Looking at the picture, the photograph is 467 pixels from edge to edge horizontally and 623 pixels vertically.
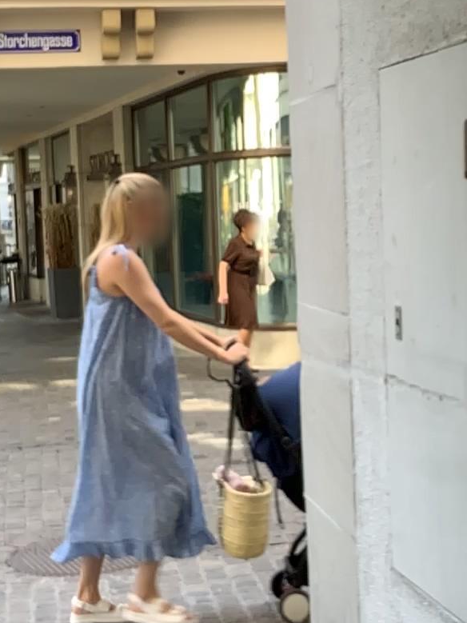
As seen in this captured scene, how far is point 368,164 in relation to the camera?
2.35 m

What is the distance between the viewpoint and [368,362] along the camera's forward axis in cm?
240

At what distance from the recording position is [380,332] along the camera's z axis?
7.66ft

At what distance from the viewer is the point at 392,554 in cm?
233

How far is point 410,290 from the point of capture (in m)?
2.17

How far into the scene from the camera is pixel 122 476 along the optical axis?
15.7 ft

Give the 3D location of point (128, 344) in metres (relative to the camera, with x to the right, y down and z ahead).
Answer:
(-0.39, 0.12, 4.71)

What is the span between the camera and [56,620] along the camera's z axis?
496 cm

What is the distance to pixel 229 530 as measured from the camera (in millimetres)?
4928

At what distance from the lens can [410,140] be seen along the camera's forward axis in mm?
2133
